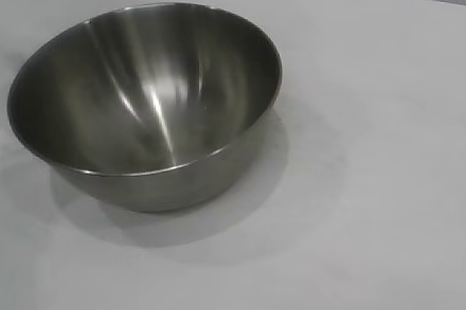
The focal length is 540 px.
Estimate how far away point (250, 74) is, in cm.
36.1
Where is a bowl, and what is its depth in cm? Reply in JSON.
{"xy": [144, 103], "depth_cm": 38.4}
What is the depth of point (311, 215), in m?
0.33
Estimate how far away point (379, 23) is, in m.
0.46
